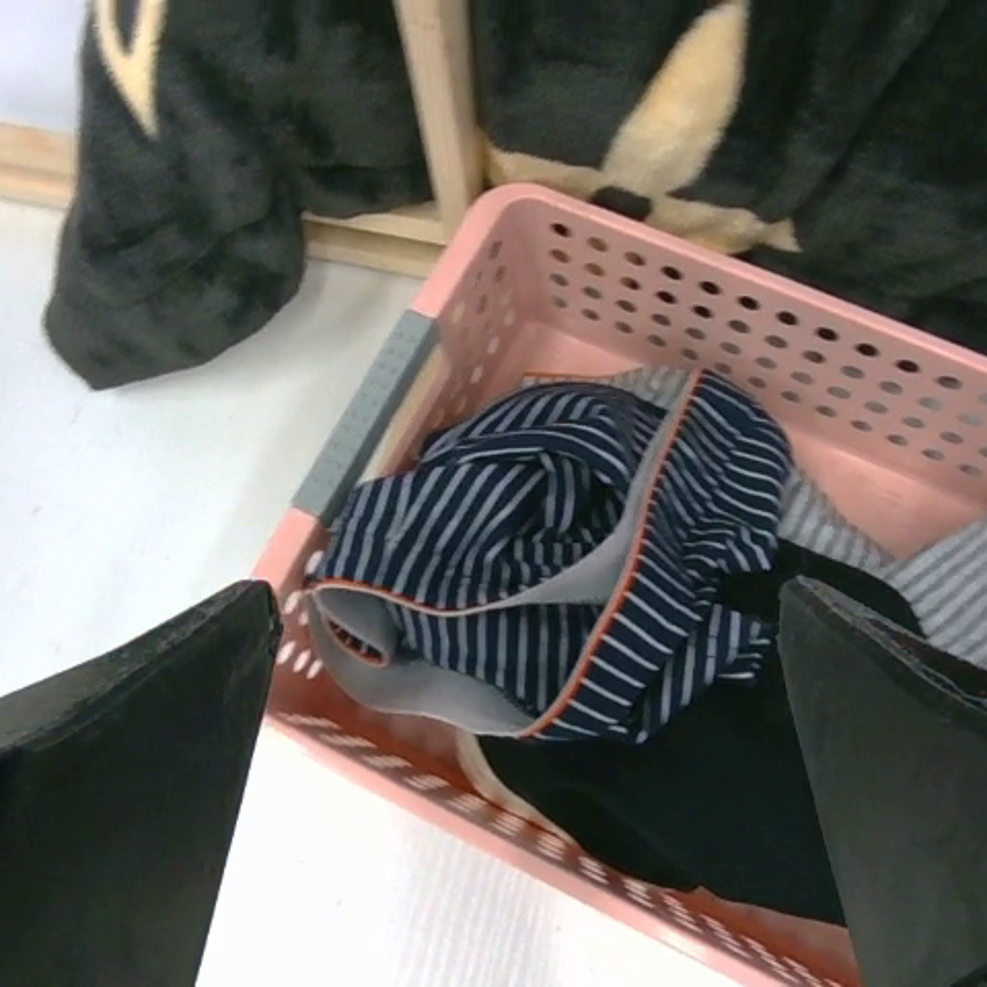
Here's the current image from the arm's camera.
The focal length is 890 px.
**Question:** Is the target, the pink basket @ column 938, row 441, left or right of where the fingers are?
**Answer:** Right

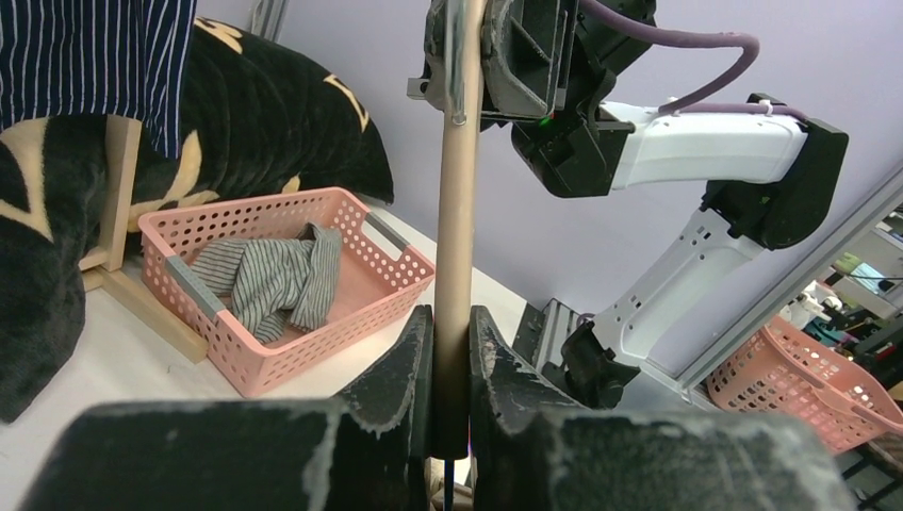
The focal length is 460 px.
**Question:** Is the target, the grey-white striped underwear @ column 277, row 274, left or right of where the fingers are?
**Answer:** Left

